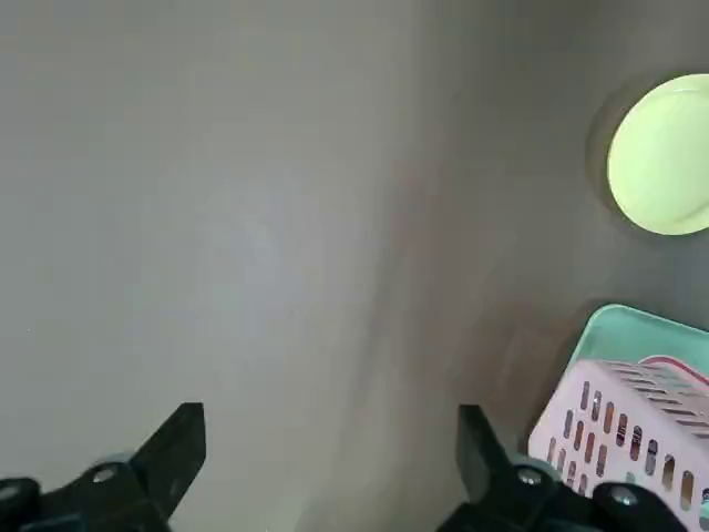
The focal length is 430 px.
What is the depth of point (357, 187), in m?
0.536
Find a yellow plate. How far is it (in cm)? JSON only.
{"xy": [658, 154], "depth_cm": 52.5}
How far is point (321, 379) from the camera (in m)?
0.596
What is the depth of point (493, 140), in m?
0.523
